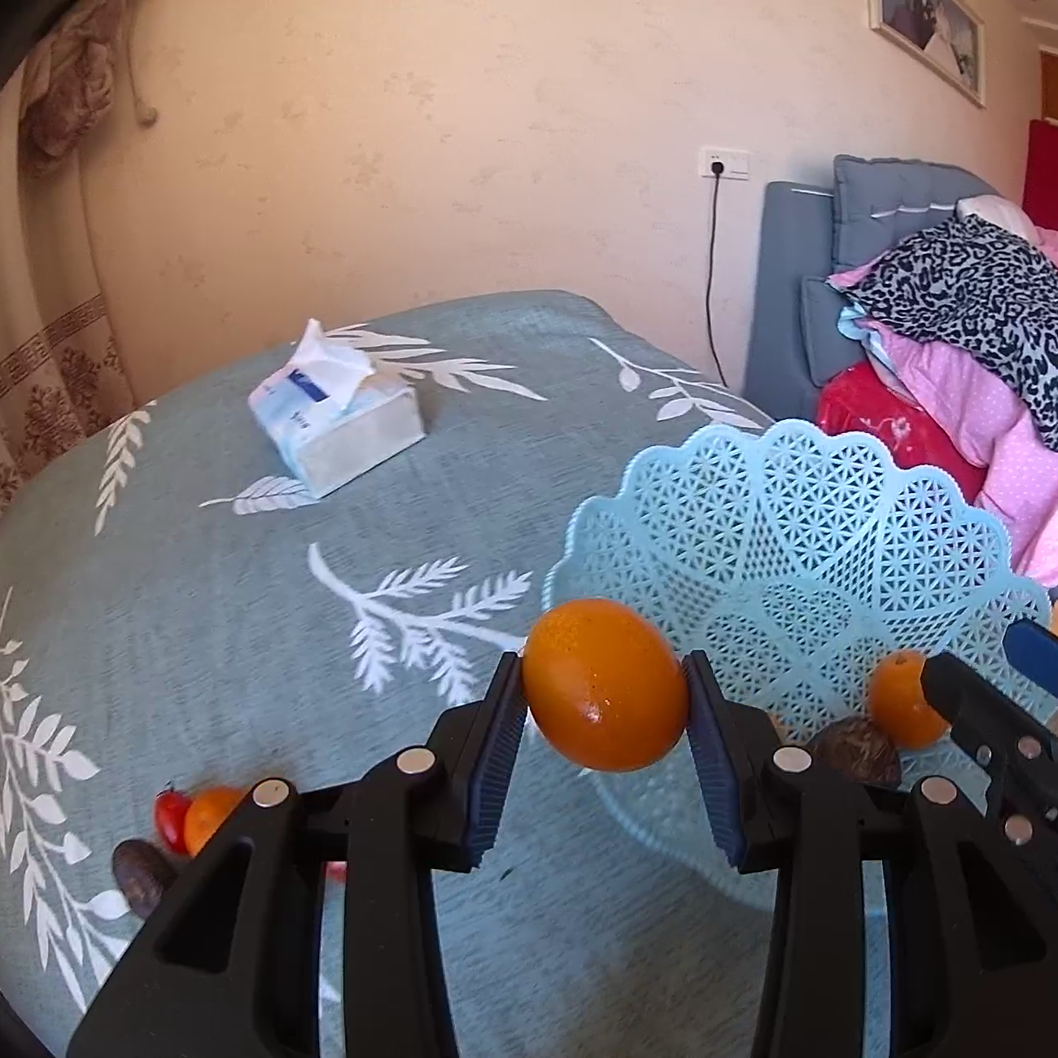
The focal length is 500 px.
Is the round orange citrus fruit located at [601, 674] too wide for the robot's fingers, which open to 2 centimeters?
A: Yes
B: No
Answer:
A
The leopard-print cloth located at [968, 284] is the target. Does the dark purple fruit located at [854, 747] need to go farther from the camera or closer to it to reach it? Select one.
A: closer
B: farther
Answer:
B
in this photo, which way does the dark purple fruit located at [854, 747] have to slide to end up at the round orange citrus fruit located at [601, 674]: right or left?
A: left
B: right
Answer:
A
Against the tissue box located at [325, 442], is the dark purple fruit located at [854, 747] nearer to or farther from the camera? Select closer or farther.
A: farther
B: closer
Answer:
B
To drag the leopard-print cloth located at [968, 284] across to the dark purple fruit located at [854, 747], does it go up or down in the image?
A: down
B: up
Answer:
A
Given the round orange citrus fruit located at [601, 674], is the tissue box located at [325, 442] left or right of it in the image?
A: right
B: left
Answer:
B
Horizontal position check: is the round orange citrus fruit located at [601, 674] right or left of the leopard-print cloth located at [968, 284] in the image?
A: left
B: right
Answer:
A
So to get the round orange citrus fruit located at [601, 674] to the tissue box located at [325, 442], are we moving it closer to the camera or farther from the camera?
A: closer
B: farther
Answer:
B
